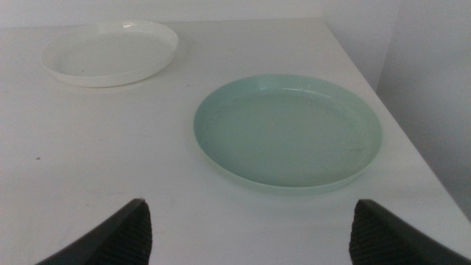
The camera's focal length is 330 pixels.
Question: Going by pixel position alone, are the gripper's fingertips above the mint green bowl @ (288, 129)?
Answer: no

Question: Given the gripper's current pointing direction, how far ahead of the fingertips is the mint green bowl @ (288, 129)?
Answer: around 9.1 inches

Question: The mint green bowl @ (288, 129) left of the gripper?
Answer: no

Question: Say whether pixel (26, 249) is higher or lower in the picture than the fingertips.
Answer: lower

